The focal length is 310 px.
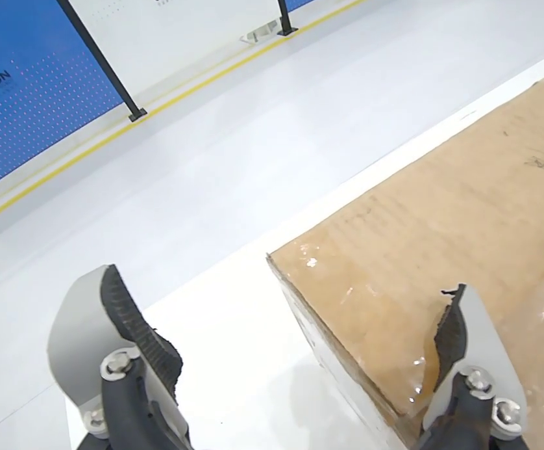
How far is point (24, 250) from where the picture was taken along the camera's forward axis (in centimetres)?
181.2

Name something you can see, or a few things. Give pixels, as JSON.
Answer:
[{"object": "box", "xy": [477, 220]}]

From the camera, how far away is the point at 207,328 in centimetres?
34.4

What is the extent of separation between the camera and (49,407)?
1059 millimetres

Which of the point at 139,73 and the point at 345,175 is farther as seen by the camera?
the point at 139,73

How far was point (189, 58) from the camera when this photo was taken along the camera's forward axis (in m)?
2.569

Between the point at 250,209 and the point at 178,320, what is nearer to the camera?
the point at 178,320

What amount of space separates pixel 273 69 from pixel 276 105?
525 mm

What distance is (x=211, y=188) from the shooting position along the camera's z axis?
5.462 ft

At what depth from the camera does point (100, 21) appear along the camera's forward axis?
2.203m

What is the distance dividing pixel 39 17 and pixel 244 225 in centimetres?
189.7

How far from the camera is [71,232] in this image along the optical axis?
1.782 m

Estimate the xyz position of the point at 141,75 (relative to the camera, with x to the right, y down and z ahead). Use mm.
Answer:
(-938, -1068, 2466)

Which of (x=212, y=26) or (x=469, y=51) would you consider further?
(x=212, y=26)

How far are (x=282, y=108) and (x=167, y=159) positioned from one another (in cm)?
76.2

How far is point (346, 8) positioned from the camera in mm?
2910

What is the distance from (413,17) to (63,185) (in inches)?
108.98

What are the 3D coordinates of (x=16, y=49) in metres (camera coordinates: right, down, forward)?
(-1.557, -1.071, 2.053)
